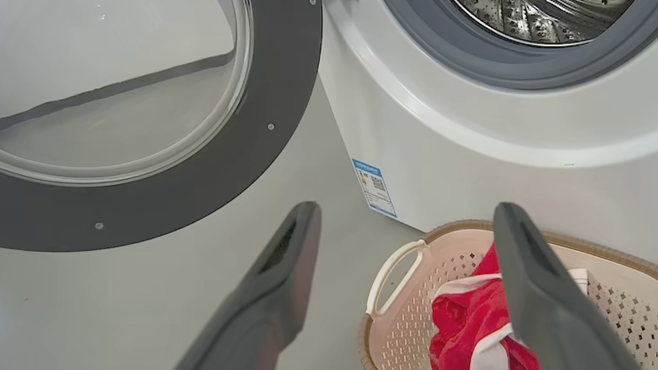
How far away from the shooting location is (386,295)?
0.66 meters

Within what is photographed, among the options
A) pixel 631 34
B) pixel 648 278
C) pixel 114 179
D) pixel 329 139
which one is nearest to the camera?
pixel 631 34

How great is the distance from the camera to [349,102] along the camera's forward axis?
0.62 metres

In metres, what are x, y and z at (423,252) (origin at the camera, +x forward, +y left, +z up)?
(0.516, -0.113, -0.081)

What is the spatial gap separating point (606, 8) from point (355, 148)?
449 millimetres

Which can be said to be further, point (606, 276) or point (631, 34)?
point (606, 276)

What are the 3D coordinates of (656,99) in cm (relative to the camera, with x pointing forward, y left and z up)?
(31.7, -26.4, 7.0)

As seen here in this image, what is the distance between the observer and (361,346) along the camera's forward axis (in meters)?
0.43

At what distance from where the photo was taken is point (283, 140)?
1.781 ft

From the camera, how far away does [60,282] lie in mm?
965

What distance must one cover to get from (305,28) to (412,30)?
0.12 meters

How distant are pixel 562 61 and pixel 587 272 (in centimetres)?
23.3

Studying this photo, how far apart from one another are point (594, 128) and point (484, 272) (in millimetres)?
216

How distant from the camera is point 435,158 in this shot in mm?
550

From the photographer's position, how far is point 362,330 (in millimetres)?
447

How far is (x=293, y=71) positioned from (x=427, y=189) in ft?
0.80

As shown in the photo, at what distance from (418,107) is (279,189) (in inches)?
20.66

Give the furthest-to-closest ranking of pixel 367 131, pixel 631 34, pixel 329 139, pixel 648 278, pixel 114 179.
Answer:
pixel 329 139 > pixel 367 131 > pixel 114 179 > pixel 648 278 > pixel 631 34

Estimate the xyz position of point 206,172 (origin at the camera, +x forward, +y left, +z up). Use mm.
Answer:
(516, 136, 13)

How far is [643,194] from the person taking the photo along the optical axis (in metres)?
0.35

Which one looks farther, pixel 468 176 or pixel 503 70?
pixel 468 176

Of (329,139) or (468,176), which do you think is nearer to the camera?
(468,176)

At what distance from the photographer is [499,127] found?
1.512 ft
